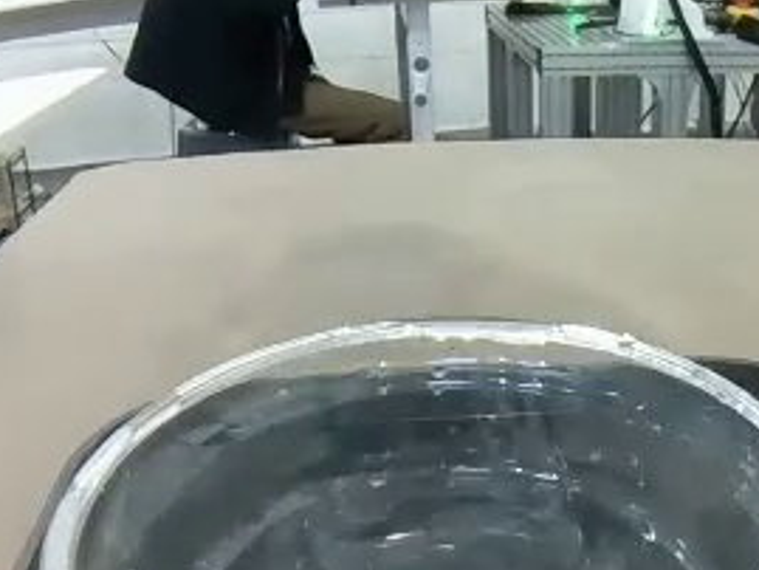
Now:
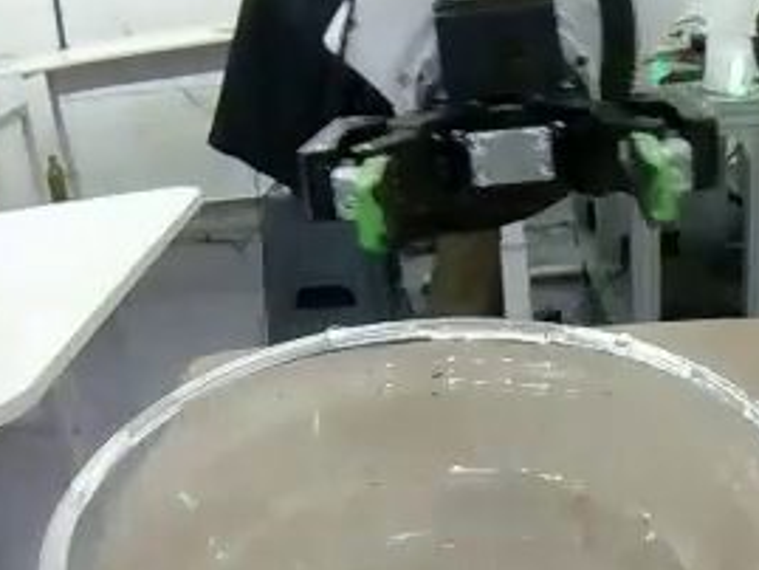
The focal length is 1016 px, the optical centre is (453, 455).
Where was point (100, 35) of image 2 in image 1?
out of view
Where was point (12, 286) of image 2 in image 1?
out of view
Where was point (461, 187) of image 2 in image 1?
out of view
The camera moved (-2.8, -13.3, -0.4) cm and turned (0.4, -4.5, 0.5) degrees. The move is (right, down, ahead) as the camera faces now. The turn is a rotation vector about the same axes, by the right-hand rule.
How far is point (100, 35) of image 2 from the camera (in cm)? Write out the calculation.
Same point in image 1: out of view, so can't triangulate
Depth ≈ 346.8 cm
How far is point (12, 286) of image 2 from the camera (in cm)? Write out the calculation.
Same point in image 1: out of view, so can't triangulate
Depth ≈ 87.5 cm
